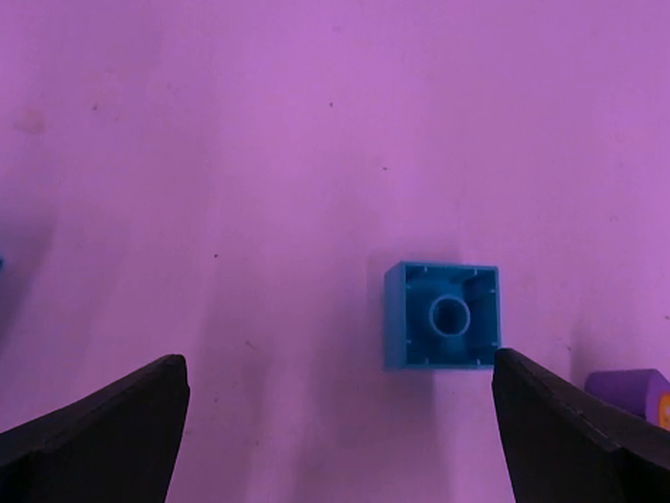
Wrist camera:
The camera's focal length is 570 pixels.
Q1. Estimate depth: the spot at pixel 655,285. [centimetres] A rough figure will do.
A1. 21 cm.

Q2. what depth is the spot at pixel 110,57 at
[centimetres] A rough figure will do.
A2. 19 cm.

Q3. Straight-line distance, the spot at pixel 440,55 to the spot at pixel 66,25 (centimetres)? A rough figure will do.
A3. 13 cm.

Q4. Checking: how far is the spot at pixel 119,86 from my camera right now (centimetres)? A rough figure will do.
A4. 19 cm.

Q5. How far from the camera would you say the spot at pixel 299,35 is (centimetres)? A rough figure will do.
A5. 20 cm.

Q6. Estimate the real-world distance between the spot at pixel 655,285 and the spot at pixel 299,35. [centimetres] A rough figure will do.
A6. 16 cm.

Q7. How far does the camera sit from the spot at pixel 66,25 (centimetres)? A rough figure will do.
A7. 19 cm.

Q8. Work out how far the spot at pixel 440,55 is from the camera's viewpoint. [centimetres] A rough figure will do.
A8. 21 cm.

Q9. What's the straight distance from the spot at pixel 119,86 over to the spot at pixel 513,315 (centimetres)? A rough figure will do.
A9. 15 cm.

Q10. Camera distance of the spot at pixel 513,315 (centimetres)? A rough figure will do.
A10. 19 cm.

